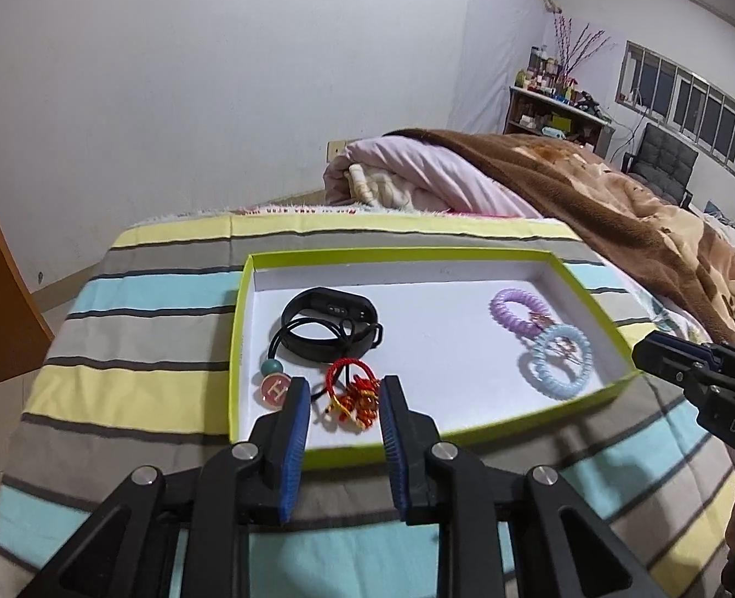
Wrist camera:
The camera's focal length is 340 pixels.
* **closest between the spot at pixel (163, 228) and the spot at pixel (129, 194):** the spot at pixel (163, 228)
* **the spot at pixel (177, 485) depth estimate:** 6.1 centimeters
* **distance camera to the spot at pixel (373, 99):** 128.6 centimeters
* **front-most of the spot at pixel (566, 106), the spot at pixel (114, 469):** the spot at pixel (114, 469)
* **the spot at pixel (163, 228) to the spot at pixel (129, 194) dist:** 84.1 centimeters
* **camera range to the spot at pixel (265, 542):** 12.2 centimeters
